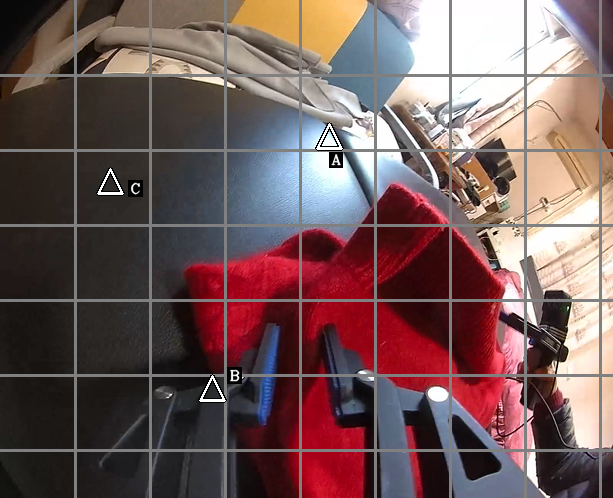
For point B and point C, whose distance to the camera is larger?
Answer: Point C.
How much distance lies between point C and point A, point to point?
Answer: 30.0 cm.
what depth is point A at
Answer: 31.7 cm.
